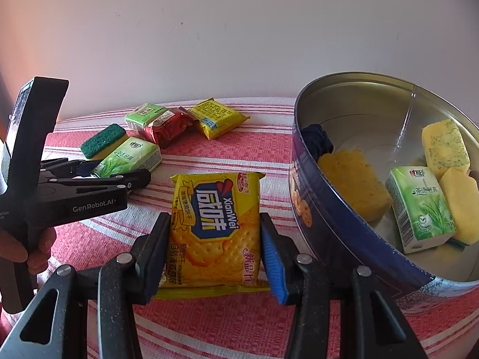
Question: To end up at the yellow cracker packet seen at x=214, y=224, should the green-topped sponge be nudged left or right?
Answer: right

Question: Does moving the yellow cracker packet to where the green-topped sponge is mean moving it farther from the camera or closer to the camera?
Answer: farther

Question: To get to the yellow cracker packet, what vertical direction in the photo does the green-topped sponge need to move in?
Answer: down

